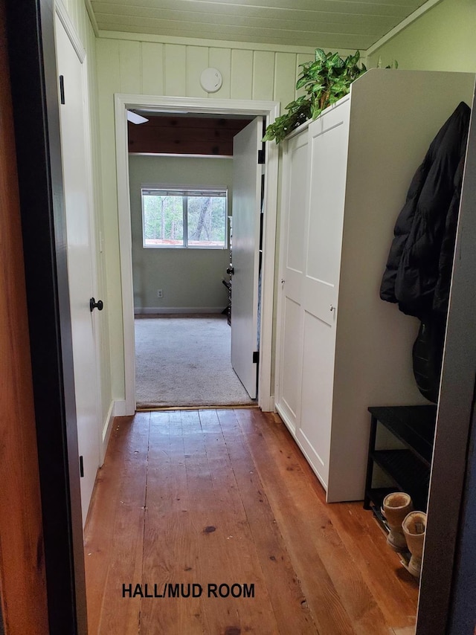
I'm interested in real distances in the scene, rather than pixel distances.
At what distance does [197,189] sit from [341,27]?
13.4ft

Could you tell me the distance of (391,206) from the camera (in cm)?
192

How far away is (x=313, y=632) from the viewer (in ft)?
4.76

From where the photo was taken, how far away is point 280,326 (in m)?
3.04

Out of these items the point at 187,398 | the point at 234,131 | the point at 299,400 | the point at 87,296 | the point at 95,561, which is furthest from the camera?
the point at 234,131

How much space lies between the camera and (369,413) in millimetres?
2078

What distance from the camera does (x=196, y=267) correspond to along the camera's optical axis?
21.7 feet

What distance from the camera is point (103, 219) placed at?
9.12 feet

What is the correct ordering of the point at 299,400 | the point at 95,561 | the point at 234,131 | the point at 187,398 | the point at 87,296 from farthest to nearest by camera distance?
the point at 234,131 → the point at 187,398 → the point at 299,400 → the point at 87,296 → the point at 95,561

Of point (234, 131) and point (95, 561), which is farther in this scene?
point (234, 131)

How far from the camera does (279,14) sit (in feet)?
7.78

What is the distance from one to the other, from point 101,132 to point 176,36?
717mm

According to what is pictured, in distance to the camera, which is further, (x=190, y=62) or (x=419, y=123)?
(x=190, y=62)

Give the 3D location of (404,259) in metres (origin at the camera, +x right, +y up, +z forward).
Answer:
(0.65, 0.22, 1.73)

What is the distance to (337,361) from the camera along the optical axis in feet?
6.61

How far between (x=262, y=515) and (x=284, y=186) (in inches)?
77.7

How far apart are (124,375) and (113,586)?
1.55 m

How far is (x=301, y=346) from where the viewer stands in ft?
8.35

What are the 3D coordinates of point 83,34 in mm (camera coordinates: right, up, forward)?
(-759, 1393, 2189)

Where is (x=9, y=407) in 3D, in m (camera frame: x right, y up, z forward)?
(-0.40, -0.16, 0.78)

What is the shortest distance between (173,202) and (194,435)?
4.47m

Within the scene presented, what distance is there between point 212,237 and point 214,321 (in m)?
1.35

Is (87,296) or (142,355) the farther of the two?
(142,355)
